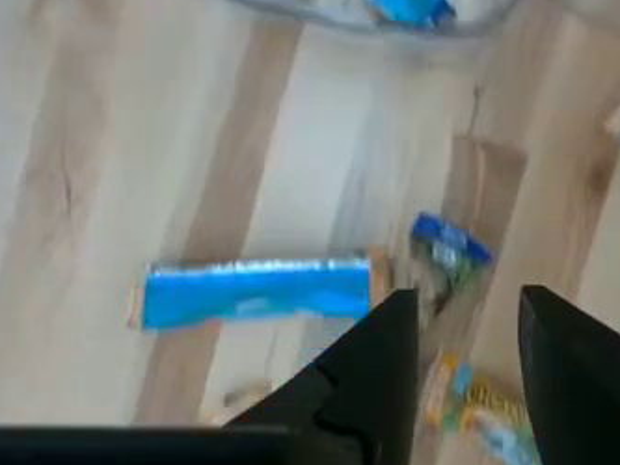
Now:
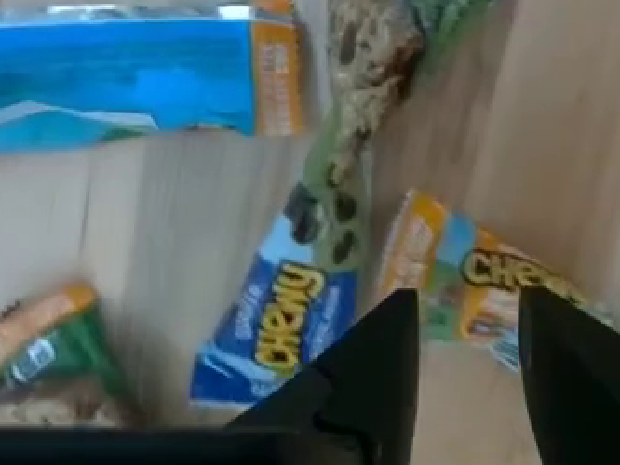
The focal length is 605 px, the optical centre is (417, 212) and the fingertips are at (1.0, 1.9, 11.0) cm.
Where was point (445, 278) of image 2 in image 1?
[455, 399]
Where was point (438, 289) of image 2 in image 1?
[451, 405]
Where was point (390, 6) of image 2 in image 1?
[434, 276]
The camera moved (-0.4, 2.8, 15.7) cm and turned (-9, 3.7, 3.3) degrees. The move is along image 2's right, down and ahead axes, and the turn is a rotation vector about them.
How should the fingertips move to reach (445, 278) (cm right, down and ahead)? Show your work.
Match in image 1: (455, 399)
Lens distortion: small
Without the rotation = (455, 399) rotated by (9, -3.7, -3.3) degrees = (423, 297)
Shift in x = 423 - 445 = -22 px
Pixels from centre = 423 - 417 = 6 px
Depth = (focal length * move right - pixels from centre * move ahead) / shift = (605 * (-0.4) - 6 * 15.7) / (-22) = (-242 - 94.2) / (-22) = -336.2 / (-22) = 15.3 cm
Right of the camera = (x - centre x) * depth / focal length = (445 - 417) * 15.3 / 605 = 0.7 cm
Down from the camera = (y - centre y) * depth / focal length = (278 - 212) * 15.3 / 605 = 1.7 cm
From the fingertips = (right, down, depth) - fingertips = (0.7, 1.7, 15.3) - (1.0, 1.9, 11.0) = (-0.3, -0.2, 4.3) cm
Between the fingers? no
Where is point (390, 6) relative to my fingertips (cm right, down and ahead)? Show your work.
Match in image 1: (434, 276)
Lens distortion: small
Without the rotation = (434, 276) rotated by (9, -3.7, -3.3) degrees = (396, 181)
Shift in y = 181 - 6 = 175 px
Pixels from centre = 181 - 212 = -31 px
Depth = (focal length * move down - pixels from centre * move ahead) / shift = (605 * 2.8 - (-31) * 15.7) / 175 = (1694 - (-486.7)) / 175 = 2180.7 / 175 = 12.5 cm
Right of the camera = (x - centre x) * depth / focal length = (390 - 417) * 12.5 / 605 = -0.6 cm
Down from the camera = (y - centre y) * depth / focal length = (6 - 212) * 12.5 / 605 = -4.3 cm
From the fingertips = (right, down, depth) - fingertips = (-0.6, -4.3, 12.5) - (1.0, 1.9, 11.0) = (-1.6, -6.2, 1.5) cm
Between the fingers? no
